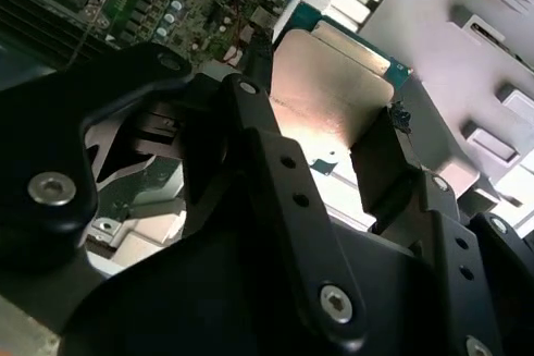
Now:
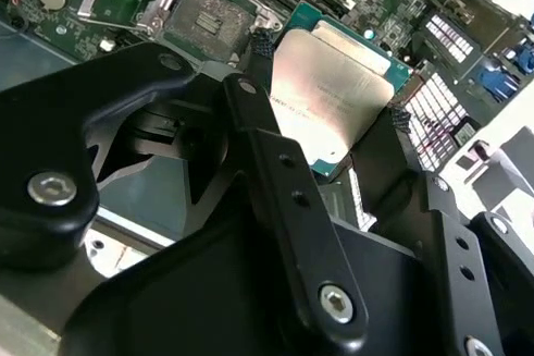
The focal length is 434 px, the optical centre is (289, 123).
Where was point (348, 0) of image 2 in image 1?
out of view
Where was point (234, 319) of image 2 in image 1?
on the gripper
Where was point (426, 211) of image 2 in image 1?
on the gripper
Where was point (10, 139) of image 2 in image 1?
on the gripper
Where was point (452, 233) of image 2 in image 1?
on the gripper
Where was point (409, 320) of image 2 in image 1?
on the gripper
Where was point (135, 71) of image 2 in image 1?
on the gripper
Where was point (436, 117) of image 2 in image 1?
hidden
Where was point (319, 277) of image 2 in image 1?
on the gripper
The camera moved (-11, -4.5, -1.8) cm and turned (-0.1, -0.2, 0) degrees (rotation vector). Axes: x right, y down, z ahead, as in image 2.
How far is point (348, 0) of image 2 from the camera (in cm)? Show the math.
Same point in image 1: out of view, so can't triangulate
Depth by eye ~ 32.3 cm
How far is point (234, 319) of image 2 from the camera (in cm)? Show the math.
Same point in image 1: it moves with the camera, so can't triangulate
Depth by eye ~ 6.1 cm
